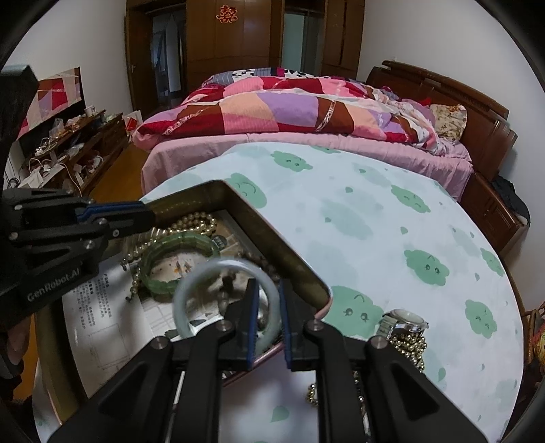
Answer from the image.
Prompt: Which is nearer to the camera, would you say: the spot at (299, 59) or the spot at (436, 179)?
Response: the spot at (436, 179)

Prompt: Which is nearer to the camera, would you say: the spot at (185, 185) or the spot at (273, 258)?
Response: the spot at (273, 258)

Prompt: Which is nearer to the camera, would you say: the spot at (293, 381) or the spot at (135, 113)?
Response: the spot at (293, 381)

